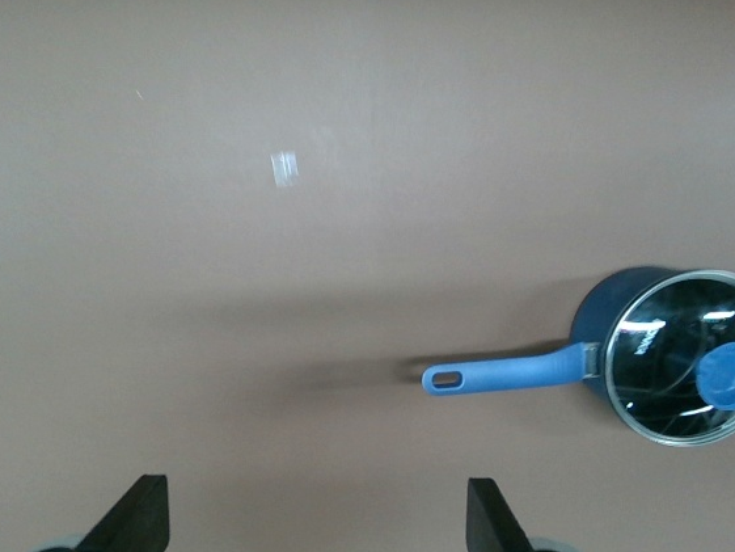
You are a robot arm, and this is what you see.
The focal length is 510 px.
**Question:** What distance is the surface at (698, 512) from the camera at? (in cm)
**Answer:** The surface at (698, 512) has a depth from the camera of 59.7cm.

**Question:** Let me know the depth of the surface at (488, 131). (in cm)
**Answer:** The camera sees the surface at (488, 131) at a depth of 52.6cm.

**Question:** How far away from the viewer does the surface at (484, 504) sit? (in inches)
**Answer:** The surface at (484, 504) is at a depth of 5.1in.

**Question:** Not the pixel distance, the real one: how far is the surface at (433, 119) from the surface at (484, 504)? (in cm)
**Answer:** Going straight from the surface at (433, 119) to the surface at (484, 504) covers 44.7cm.

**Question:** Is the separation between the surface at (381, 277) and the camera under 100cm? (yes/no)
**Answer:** yes

